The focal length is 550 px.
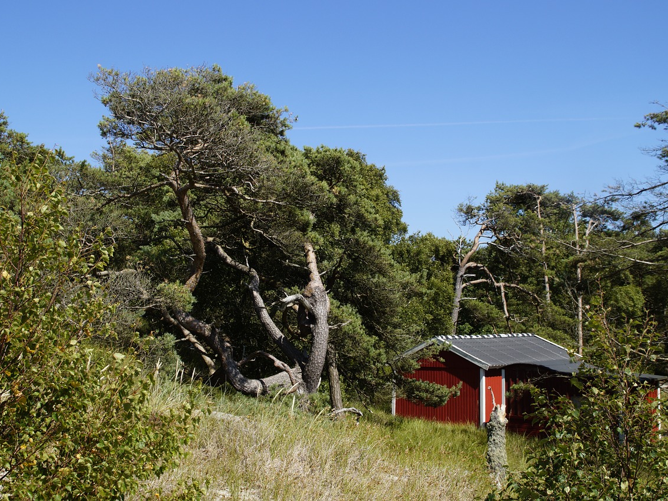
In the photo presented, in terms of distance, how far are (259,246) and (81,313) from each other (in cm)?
1177

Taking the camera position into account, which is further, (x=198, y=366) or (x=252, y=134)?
(x=198, y=366)

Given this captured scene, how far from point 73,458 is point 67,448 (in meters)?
0.05

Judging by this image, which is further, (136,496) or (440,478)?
(440,478)

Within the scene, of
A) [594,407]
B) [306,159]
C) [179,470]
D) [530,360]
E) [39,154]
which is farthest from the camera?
[530,360]

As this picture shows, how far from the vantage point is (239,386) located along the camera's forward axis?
40.8 ft

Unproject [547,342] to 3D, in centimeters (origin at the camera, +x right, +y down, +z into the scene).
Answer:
(873, 376, 2253)

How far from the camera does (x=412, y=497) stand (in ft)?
17.5

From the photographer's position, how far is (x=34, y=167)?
2.73 meters

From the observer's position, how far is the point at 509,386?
18.5m

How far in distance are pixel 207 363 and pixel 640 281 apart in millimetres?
11465

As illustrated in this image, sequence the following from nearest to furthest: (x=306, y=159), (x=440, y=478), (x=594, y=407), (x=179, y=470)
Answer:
(x=594, y=407) < (x=179, y=470) < (x=440, y=478) < (x=306, y=159)

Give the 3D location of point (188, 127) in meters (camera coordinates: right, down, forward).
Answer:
(-2.84, -2.40, 10.59)

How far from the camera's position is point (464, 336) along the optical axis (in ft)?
66.8

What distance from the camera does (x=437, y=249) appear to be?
2766 centimetres

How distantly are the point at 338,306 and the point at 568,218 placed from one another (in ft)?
86.7

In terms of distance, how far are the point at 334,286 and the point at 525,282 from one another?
19.1 meters

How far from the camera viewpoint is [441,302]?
25062mm

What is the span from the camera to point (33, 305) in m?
2.52

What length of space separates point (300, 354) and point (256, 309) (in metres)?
1.58

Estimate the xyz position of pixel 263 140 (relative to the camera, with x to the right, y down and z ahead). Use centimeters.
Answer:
(-165, -257, 1275)

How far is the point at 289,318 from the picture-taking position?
15.7 metres

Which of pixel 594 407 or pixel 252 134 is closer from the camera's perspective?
pixel 594 407
